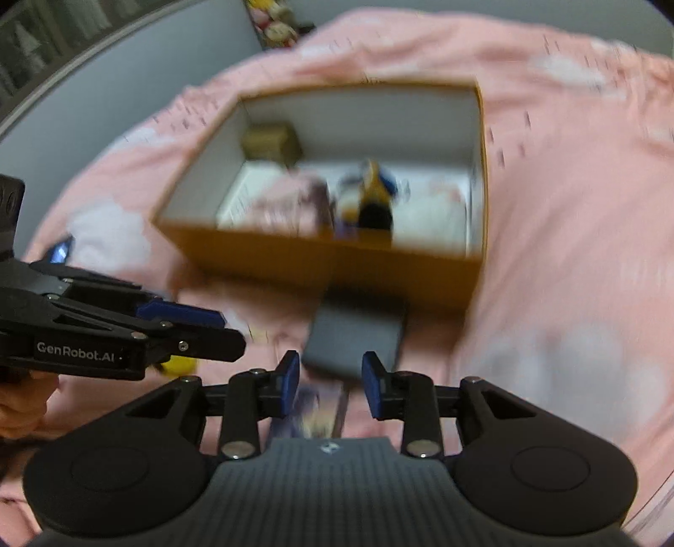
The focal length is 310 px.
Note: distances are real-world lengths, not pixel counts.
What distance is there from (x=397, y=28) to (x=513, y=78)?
1.154 ft

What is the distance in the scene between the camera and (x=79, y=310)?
11.4cm

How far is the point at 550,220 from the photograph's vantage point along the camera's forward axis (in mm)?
189

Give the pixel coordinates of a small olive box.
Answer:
[270, 141]

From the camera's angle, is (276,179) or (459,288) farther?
(276,179)

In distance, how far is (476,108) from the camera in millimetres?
270

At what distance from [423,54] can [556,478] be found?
639mm

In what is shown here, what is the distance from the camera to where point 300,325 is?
0.29 metres

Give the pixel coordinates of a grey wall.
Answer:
(84,105)

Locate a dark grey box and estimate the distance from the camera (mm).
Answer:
[356,336], 241 mm

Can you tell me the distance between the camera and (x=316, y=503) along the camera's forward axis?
1.71 inches

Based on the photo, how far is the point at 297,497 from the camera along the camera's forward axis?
44 millimetres

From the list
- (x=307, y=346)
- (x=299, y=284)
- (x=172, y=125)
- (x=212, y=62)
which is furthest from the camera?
(x=212, y=62)

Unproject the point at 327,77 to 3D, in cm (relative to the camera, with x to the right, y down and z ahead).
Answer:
(-1.2, -40.3, 51.6)

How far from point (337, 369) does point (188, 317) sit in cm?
11.4

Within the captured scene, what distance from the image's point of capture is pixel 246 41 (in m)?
1.52

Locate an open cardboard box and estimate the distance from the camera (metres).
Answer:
(337, 269), 0.252 metres

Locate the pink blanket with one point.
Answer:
(569, 252)

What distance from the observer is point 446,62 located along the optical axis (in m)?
0.43

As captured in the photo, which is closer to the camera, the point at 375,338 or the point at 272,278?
the point at 375,338

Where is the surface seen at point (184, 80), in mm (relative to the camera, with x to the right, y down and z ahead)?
(-797, -1098, 1289)
